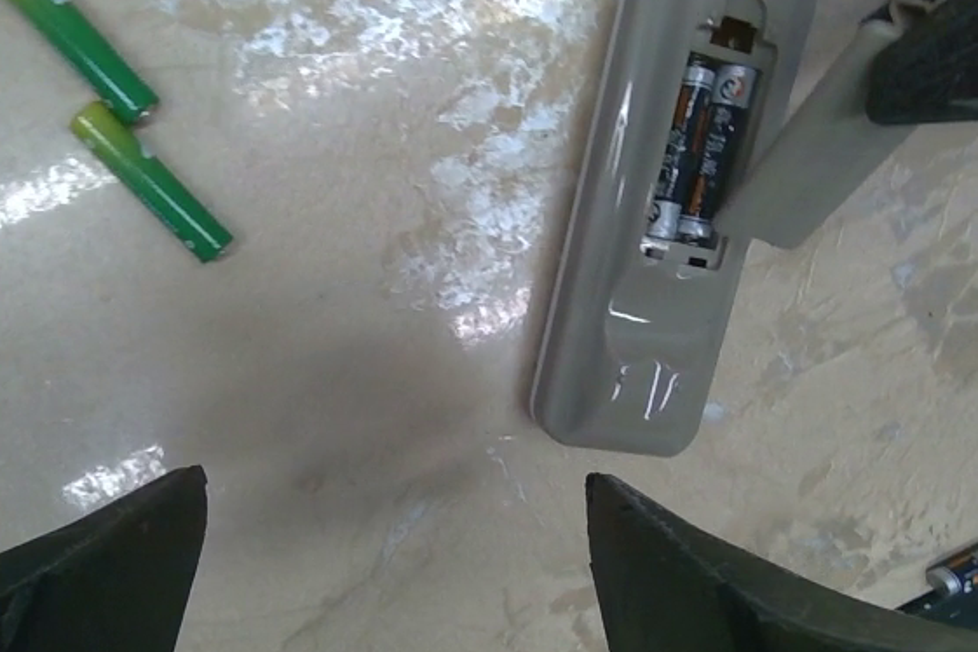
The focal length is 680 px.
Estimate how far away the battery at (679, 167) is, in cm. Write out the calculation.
Real size ≈ 4.4 cm
Endpoints: (662, 237), (706, 59)
Size in the image = √((706 - 662)² + (237 - 59)²) = 183 px
Distance from the camera = focal length × real size / size in the image = 680 × 4.4 / 183 = 16.3 cm
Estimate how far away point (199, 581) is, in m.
0.194
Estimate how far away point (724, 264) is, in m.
0.178
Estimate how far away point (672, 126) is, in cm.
16.7
